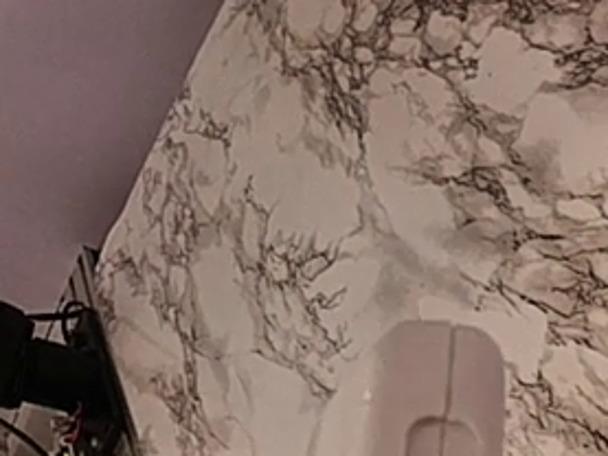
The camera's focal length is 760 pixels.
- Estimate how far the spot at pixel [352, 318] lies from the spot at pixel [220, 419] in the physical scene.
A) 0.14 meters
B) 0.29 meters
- A
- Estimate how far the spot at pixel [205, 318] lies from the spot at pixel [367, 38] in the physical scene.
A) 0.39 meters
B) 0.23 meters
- B
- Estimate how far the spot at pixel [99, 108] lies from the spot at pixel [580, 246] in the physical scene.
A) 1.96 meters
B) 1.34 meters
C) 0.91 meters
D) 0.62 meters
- D
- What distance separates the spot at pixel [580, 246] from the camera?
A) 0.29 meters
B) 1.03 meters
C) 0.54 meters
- A
